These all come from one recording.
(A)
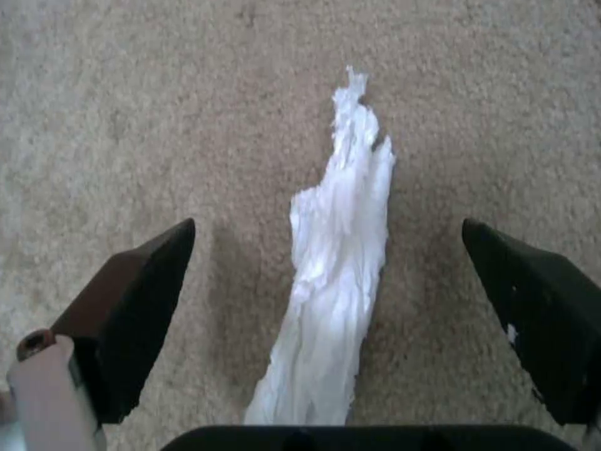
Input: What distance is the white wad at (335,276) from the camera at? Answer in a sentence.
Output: Measured from the camera, the white wad at (335,276) is 126 mm away.
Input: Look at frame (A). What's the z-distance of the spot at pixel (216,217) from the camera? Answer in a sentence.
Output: From the look of it, the spot at pixel (216,217) is 139 mm from the camera.
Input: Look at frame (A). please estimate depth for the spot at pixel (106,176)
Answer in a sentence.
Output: The camera is separated from the spot at pixel (106,176) by 144 mm.
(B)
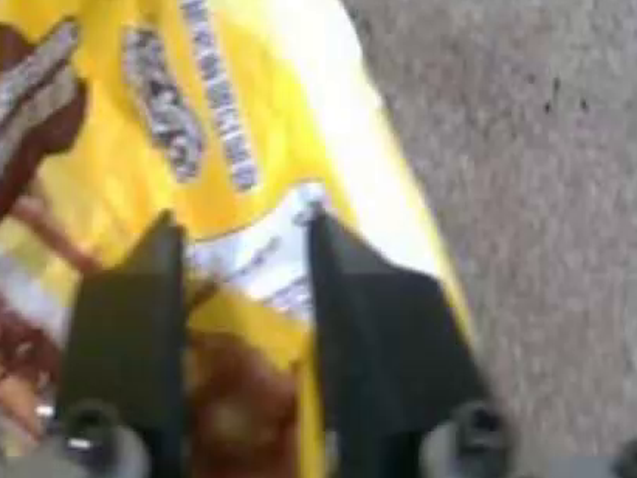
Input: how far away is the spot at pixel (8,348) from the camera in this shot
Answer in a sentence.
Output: The z-distance from the camera to the spot at pixel (8,348) is 119 mm.
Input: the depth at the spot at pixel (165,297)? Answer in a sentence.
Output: Measured from the camera, the spot at pixel (165,297) is 101 mm away.
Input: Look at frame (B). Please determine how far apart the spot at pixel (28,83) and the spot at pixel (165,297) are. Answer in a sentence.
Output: The Euclidean distance from the spot at pixel (28,83) to the spot at pixel (165,297) measures 46 mm.
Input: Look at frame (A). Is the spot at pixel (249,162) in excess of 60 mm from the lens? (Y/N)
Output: Y.
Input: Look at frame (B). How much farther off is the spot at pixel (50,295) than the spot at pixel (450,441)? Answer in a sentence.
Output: Depth-wise, the spot at pixel (50,295) exceeds the spot at pixel (450,441) by 33 mm.
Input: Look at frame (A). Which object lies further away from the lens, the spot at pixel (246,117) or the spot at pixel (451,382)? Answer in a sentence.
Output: Of the two, the spot at pixel (246,117) and the spot at pixel (451,382), the farther is the spot at pixel (246,117).
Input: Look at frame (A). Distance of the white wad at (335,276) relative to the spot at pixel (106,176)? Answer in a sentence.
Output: The real-world distance between the spot at pixel (106,176) and the white wad at (335,276) is approximately 113 mm.
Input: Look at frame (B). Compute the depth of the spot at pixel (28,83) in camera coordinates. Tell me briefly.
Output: The spot at pixel (28,83) sits 125 mm from the camera.
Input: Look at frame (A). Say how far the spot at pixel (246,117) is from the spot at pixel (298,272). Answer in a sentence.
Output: distance from the spot at pixel (246,117) to the spot at pixel (298,272) is roughly 60 mm
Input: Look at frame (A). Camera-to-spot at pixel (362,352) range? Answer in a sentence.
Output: The z-distance from the camera to the spot at pixel (362,352) is 128 mm.
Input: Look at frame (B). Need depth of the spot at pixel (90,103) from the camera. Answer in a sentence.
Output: The spot at pixel (90,103) is at a depth of 125 mm.
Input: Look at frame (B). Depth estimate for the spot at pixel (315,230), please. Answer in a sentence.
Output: The spot at pixel (315,230) appears at a camera distance of 119 mm.
